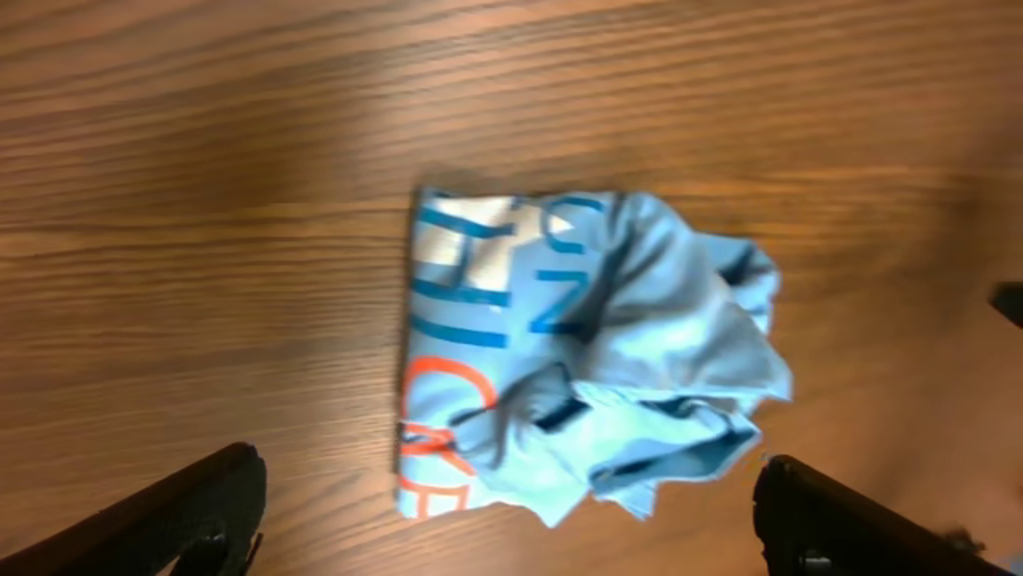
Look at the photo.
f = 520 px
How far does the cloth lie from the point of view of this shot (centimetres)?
About 25.2 centimeters.

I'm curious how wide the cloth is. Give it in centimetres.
About 19.1 centimeters.

